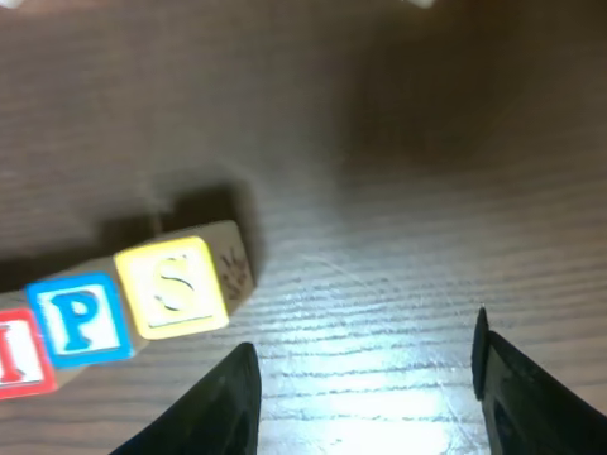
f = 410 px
Question: Splitting the picture with one vertical line so the pale-sided cube at <1, 349> and the yellow-faced cube at <167, 273> land on different sides, which side gets the pale-sided cube at <1, 349>: left or right? Answer in JSON.
Answer: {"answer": "left"}

Question: Would pushing the yellow-faced cube at <167, 273> toward the gripper mean moving it rightward in the camera's view? Answer in JSON.
Answer: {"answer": "yes"}

Question: A crop window starts centred on the image; to bring it closer to the pale-sided cube at <1, 349>, should it slide right or left? Answer in JSON.
Answer: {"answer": "left"}

